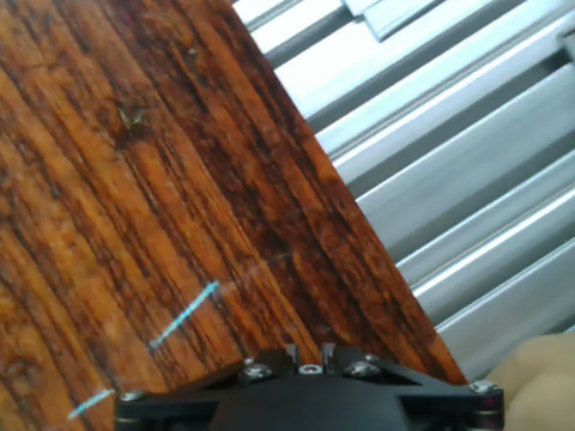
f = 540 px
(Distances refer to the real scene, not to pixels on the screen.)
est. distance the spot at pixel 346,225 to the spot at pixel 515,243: 9 cm
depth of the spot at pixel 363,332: 28 cm
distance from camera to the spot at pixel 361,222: 28 cm
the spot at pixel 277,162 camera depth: 28 cm
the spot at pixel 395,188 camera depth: 28 cm
